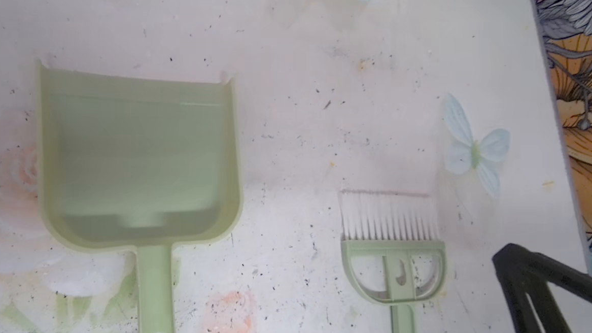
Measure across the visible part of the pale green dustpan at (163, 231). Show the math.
True size ≈ 10.8 cm
Edges: (51, 231), (226, 232)
Size in the image = √((226 − 51)² + (232 − 231)²) = 175 px
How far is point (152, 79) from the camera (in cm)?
24.6
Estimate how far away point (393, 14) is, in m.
0.358
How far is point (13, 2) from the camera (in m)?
0.220
